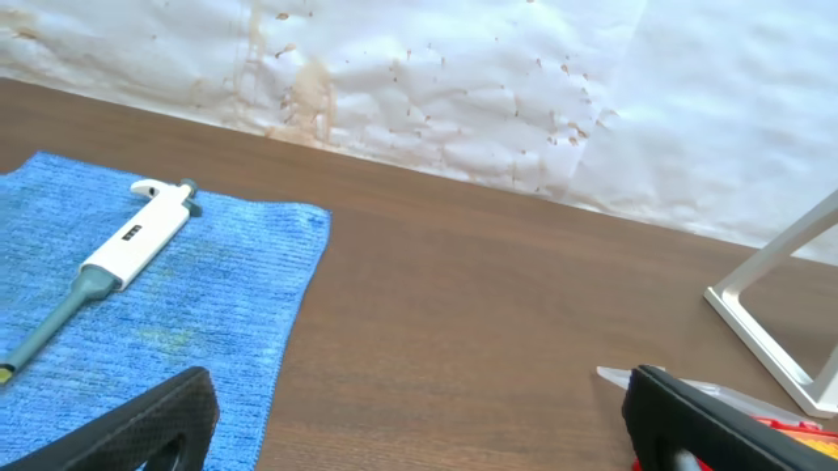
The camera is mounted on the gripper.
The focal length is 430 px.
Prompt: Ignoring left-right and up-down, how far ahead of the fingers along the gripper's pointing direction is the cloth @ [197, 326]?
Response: about 0.154 metres

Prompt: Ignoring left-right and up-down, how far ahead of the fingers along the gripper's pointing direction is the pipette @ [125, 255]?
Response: about 0.183 metres

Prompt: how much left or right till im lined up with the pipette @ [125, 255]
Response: 0.219 metres left

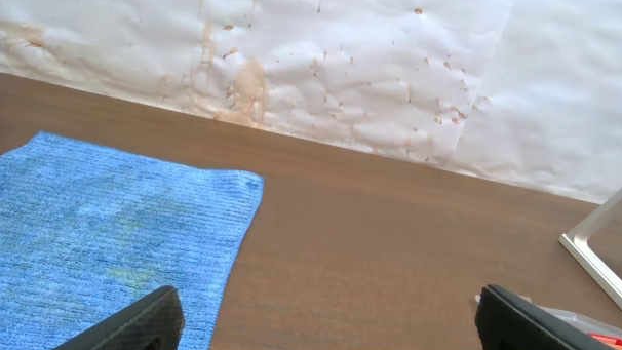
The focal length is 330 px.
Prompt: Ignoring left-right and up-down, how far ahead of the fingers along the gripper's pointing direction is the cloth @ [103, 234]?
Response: about 0.171 metres

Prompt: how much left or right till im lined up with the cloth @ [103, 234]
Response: 0.215 metres left

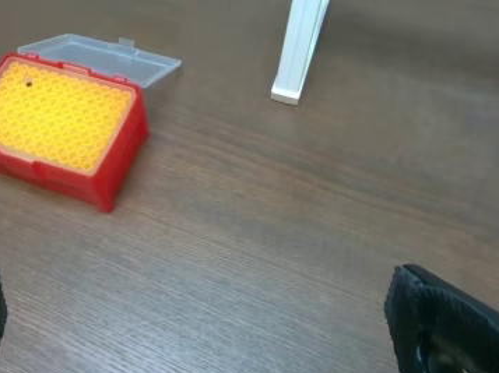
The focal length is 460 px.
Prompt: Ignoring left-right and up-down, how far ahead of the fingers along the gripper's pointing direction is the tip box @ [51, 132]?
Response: about 0.216 metres

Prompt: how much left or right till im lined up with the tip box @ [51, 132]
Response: 0.107 metres left

